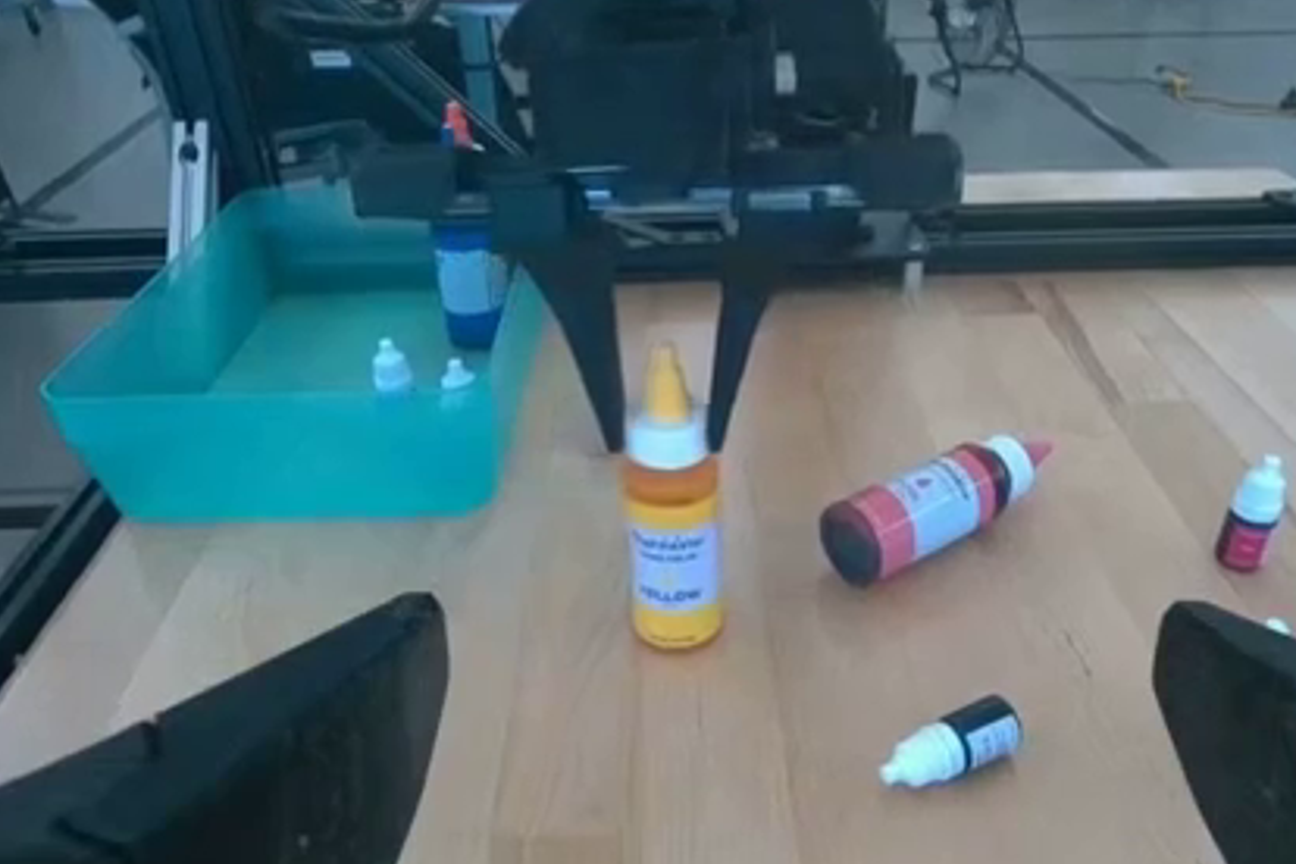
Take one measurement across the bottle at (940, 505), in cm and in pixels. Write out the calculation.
True size: about 3.2 cm
Opposite edges: (924, 469), (957, 540)
Size in the image = sqrt((957 - 924)^2 + (540 - 469)^2) = 78 px
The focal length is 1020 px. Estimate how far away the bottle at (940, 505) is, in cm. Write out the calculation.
Distance from the camera = focal length * true size / size in the image = 1020 * 3.2 / 78 = 41.8 cm
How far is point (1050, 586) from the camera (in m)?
0.41
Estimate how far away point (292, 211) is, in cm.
60.1
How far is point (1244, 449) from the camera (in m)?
0.49
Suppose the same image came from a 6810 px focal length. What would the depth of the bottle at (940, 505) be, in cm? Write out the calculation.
Distance from the camera = focal length * true size / size in the image = 6810 * 3.2 / 78 = 279.4 cm
